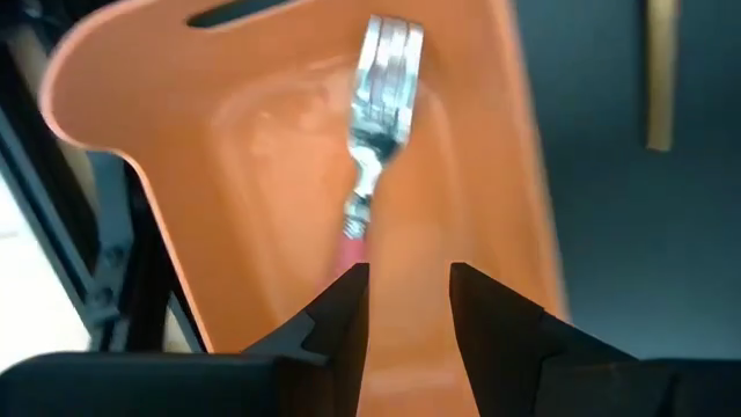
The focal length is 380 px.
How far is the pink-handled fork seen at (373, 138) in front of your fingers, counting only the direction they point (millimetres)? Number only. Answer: 74
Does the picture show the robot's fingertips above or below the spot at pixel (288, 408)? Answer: above
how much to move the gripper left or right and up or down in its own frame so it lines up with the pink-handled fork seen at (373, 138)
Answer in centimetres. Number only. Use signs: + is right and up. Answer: -1, 3
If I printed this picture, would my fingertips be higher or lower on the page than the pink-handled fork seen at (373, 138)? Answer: lower
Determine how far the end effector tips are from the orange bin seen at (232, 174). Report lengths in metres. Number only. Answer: 0.12
